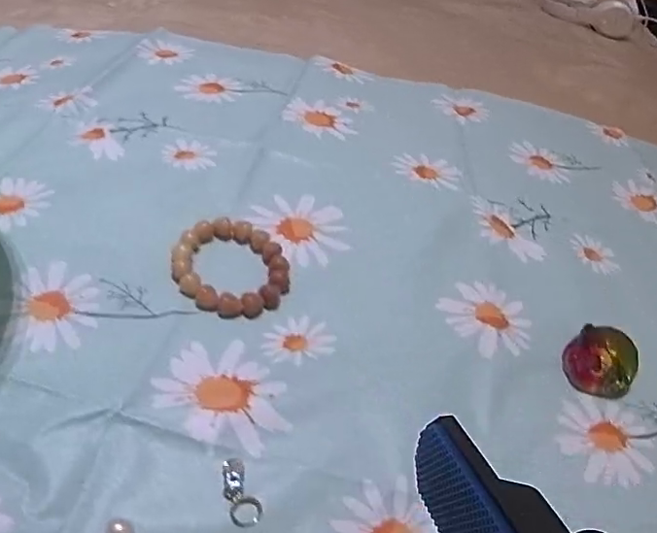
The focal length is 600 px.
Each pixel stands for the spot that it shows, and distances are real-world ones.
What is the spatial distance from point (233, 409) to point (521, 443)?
5.49 inches

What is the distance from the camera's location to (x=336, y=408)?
0.888 ft

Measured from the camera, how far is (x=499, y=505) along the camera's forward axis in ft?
0.29

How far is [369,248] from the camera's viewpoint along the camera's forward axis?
0.36 m

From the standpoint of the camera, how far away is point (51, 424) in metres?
0.23

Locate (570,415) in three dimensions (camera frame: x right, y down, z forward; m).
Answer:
(0.129, 0.075, 0.288)

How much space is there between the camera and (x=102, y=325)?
28.0 centimetres

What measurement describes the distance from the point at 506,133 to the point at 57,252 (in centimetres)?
40.1

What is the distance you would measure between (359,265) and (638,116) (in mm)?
524

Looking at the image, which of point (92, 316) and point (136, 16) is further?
point (136, 16)

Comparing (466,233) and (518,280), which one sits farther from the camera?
(466,233)

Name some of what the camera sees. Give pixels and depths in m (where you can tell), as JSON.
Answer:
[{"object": "iridescent brooch", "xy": [600, 359], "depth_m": 0.300}, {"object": "daisy cloth", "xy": [391, 221], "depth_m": 0.389}, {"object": "wooden bead bracelet", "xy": [232, 267]}, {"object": "silver charm", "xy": [237, 493], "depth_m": 0.230}]

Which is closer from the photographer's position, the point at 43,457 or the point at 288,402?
the point at 43,457

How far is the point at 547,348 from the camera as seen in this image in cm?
32.3

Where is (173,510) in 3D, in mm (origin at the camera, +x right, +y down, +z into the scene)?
(-58, 98, 219)

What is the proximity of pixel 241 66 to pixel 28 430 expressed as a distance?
422mm

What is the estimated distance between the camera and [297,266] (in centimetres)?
34.2

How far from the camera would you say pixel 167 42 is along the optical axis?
58.1cm
